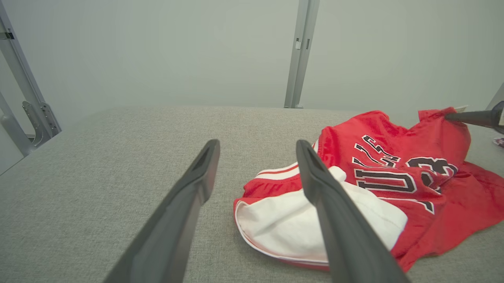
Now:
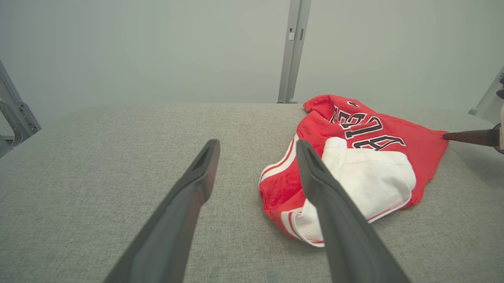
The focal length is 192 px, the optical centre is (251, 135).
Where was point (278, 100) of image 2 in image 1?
[284, 105]
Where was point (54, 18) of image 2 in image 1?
[78, 26]
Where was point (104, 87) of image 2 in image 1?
[121, 90]
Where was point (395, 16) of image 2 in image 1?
[398, 27]
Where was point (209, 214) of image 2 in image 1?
[222, 200]
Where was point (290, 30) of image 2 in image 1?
[297, 39]
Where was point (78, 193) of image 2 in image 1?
[108, 180]
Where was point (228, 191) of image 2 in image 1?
[239, 182]
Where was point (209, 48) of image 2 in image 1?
[220, 56]
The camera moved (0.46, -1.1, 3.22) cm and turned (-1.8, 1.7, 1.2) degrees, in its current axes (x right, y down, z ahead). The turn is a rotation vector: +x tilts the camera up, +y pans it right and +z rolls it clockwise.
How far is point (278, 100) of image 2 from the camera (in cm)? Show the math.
Same point in image 1: (284, 105)
Lens distortion: small
Corrected for the turn = (284, 105) rotated by (1.8, -1.7, -1.2) degrees = (278, 98)
Disparity in y = 98 − 100 = -2 px, too small to triangulate
Depth by eye ≈ 78.7 cm
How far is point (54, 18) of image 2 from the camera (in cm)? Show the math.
Same point in image 1: (78, 26)
Lens distortion: too large to triangulate
Depth by eye ≈ 55.6 cm
